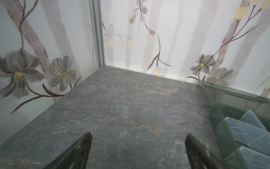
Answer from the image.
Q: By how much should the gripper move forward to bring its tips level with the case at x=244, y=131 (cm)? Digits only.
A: 7.9
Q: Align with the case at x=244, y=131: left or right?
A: right
